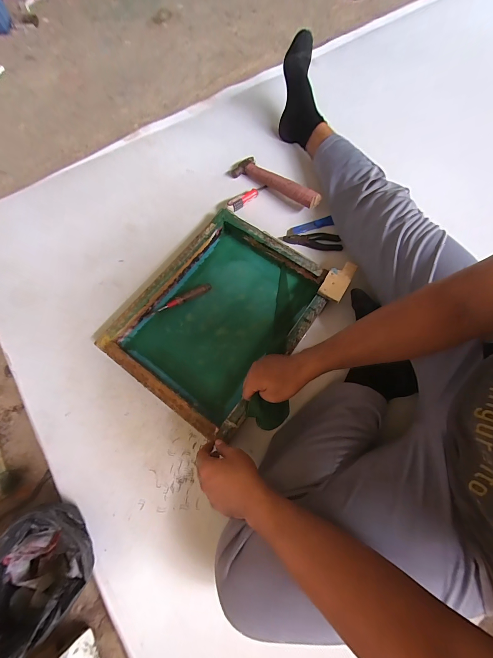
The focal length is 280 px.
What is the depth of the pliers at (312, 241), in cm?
70.7
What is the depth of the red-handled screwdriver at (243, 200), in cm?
73.8
